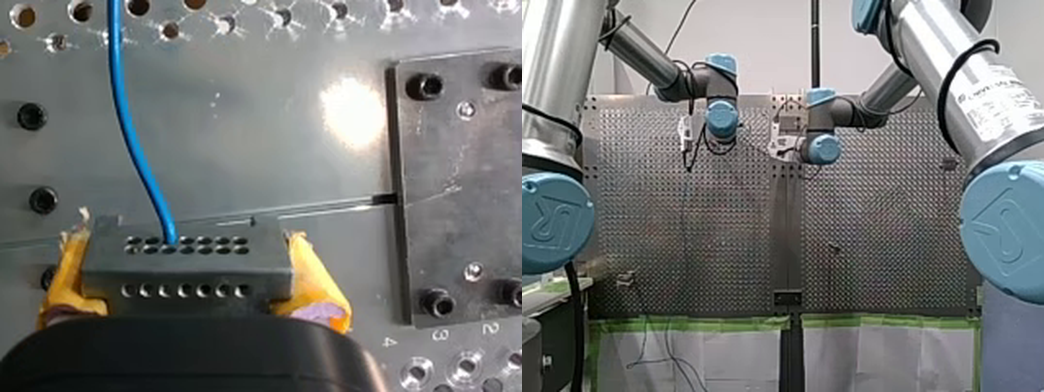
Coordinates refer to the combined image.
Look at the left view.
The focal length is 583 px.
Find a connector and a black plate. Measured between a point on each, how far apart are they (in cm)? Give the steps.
Connector: pixel (187, 251), depth ≈ 11.9 cm
Black plate: pixel (464, 189), depth ≈ 21.4 cm
Difference across the image ≈ 10.3 cm
Depth difference = 21.4 - 11.9 = 9.5 cm
Total distance = √(difference across the image² + depth difference²) = √(10.3² + 9.5²) = 14.0 cm
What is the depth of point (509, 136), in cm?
21.2
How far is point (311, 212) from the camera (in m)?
0.217
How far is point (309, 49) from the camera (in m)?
0.210
